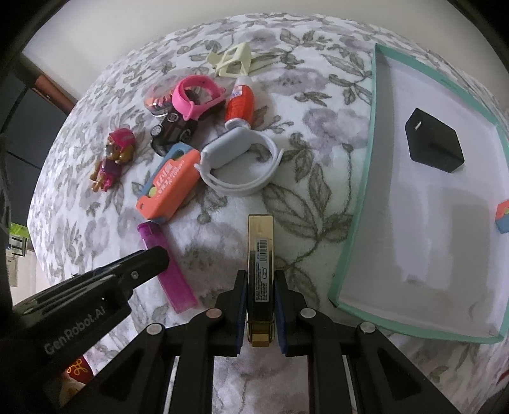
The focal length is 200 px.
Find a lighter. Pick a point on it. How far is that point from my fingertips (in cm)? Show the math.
Where the fingertips would meet: pixel (259, 278), depth ≈ 12.9 cm
Lighter: pixel (260, 226), depth ≈ 11.5 cm
Ahead = object depth − fingertip depth = 11.5 − 12.9 = -1.4 cm
Right of the fingertips ≈ 0.0 cm
Down from the fingertips ≈ -3.5 cm
Total distance = √(ahead² + right² + down²) = √((-1.4)² + 0.0² + (-3.5)²) = 3.8 cm
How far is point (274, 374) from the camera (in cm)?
11.4
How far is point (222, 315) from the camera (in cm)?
7.8
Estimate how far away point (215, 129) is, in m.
0.169
